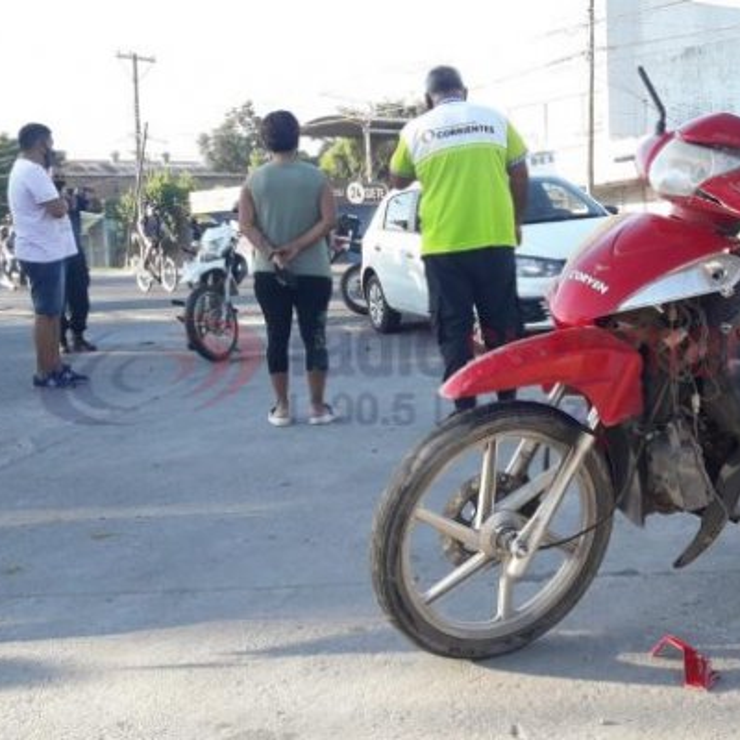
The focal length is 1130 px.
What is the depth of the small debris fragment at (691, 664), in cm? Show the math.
Endpoints: (660, 638), (713, 685)
Actual size ≈ 20.3 cm
Size in pixels = √((713 − 660)² + (685 − 638)²) = 71 px
Depth = focal length × actual size / size in pixels = 1130 × 20.3 / 71 = 323.1 cm
